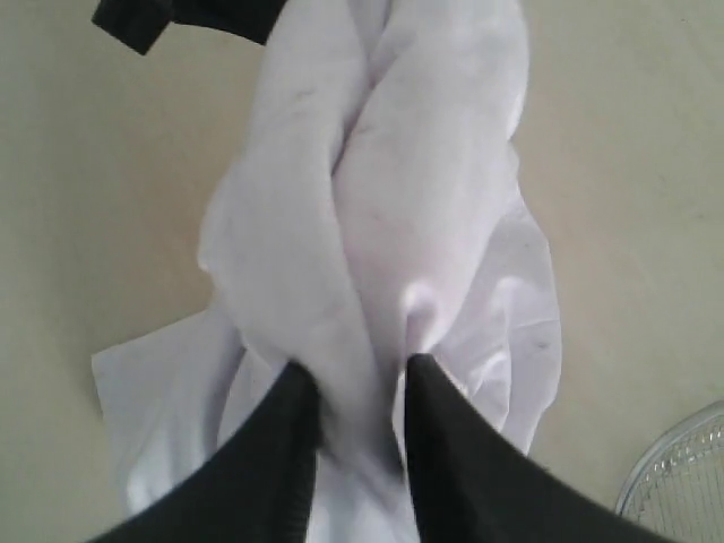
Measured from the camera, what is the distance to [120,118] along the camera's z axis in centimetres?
43.0

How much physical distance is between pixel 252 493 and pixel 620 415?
398mm

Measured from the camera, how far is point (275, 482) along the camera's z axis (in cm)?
7.1

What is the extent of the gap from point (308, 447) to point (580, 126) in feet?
1.385

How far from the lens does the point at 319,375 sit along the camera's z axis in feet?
0.378

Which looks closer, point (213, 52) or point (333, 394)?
point (333, 394)

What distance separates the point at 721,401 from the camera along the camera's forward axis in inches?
16.03

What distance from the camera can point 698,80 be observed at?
46.7cm

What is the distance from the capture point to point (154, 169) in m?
0.423

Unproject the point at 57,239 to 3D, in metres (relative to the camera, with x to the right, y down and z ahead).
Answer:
(-0.220, -0.007, 0.408)

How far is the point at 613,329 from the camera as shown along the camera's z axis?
1.361 ft

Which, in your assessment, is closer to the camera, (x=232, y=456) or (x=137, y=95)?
(x=232, y=456)

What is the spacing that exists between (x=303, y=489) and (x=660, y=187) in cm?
43.7

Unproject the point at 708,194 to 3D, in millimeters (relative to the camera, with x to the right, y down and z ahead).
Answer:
(275, -43, 444)

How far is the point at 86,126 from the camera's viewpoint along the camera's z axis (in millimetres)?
427

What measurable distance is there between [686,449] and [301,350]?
1.279 feet

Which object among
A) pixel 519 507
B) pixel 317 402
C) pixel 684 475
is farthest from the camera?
pixel 684 475

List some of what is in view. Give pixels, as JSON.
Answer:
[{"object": "shirt", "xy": [375, 204]}]
